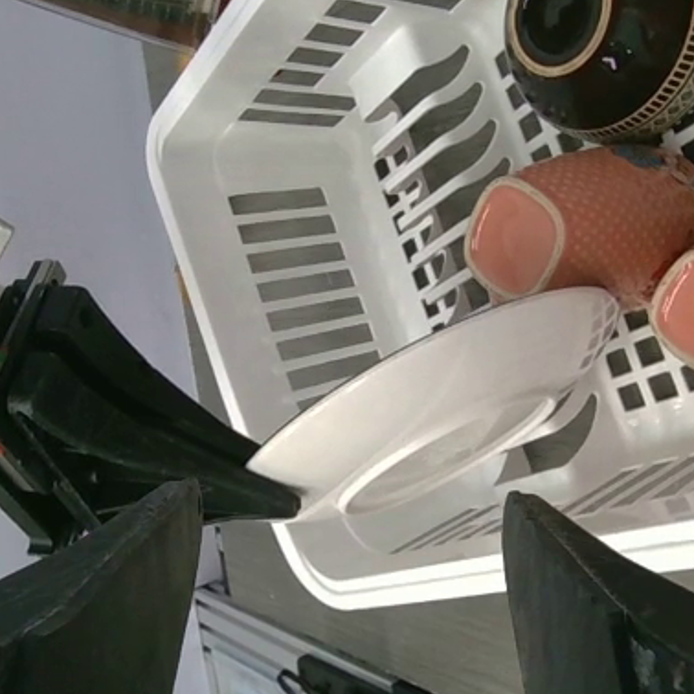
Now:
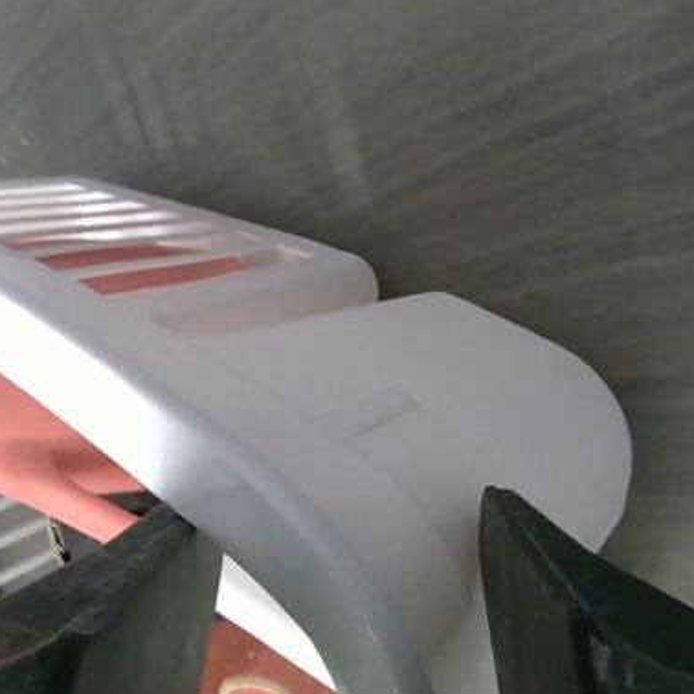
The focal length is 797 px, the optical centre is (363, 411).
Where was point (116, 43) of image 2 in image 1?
out of view
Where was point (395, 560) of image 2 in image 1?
out of view
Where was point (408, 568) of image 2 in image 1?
out of view
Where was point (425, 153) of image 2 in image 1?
out of view
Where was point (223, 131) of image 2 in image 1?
out of view
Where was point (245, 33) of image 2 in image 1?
out of view
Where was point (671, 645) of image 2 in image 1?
on the gripper
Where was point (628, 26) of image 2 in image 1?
out of view
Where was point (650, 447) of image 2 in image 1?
out of view
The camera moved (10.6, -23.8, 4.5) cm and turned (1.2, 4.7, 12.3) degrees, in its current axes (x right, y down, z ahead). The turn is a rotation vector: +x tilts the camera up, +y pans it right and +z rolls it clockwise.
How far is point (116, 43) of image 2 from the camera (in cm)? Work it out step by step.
Match in image 1: out of view, so can't triangulate
Depth by eye: about 31.7 cm
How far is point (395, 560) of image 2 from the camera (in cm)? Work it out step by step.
Match in image 1: out of view, so can't triangulate
Depth by eye: about 12.2 cm
